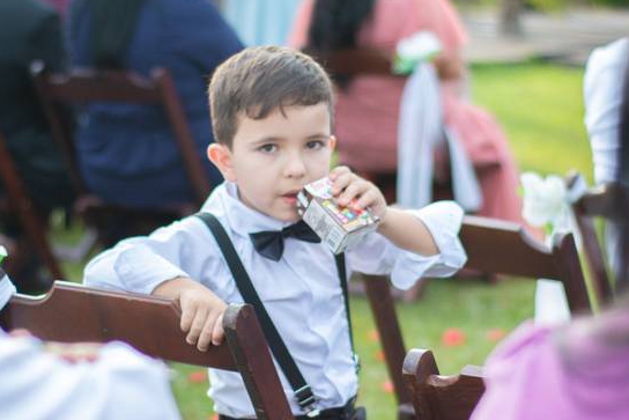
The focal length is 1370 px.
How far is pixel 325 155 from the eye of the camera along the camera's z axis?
2910mm

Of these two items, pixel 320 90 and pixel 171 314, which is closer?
pixel 171 314

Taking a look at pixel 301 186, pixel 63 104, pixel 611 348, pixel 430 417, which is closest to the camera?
pixel 611 348

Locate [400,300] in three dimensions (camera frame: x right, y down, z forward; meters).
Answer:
(0.38, 0.40, 6.08)

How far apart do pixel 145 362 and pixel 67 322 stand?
35.7 inches

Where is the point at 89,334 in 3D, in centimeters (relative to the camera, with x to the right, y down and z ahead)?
(-41, 23, 248)

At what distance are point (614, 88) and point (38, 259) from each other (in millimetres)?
3004

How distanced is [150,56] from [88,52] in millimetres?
395

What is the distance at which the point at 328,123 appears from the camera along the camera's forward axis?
2926 millimetres

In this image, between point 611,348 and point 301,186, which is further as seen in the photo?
point 301,186

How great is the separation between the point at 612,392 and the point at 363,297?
4.73 m

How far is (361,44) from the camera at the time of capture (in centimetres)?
628

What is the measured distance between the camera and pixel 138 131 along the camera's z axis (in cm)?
575

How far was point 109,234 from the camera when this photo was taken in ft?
19.7

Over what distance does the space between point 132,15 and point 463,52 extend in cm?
162

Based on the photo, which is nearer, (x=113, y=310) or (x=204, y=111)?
(x=113, y=310)

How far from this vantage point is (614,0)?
58.6 feet

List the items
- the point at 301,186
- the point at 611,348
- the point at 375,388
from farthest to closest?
the point at 375,388 > the point at 301,186 > the point at 611,348

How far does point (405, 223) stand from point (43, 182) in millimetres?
3327

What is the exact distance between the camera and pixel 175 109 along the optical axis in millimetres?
5413

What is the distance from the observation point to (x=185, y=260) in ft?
9.34

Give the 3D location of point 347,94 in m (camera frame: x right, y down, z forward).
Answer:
(0.15, -0.53, 6.23)

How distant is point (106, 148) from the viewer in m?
5.80
